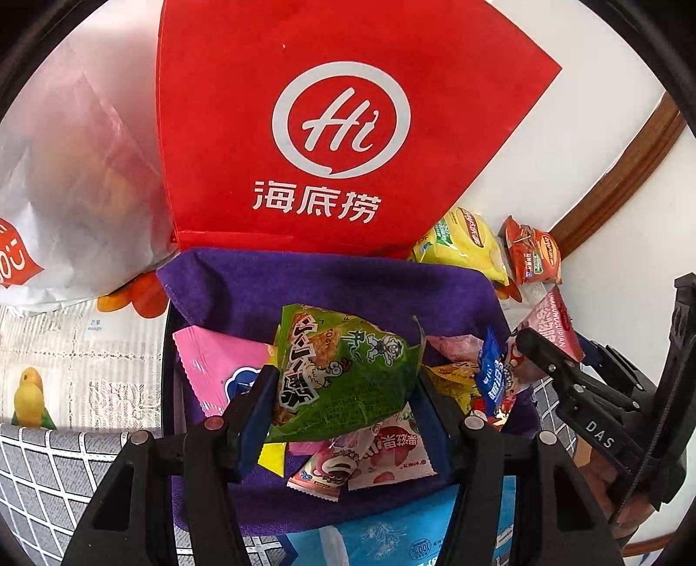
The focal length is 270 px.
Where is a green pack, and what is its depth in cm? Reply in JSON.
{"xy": [344, 375], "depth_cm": 9.9}
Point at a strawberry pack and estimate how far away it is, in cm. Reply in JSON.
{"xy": [392, 453], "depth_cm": 16.5}
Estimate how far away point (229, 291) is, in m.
0.217
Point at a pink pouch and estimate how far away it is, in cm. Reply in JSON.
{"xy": [553, 322], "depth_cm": 14.9}
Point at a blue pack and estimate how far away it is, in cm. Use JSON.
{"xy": [494, 379], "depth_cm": 17.1}
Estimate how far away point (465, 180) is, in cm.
17.8
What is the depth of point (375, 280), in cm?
26.1
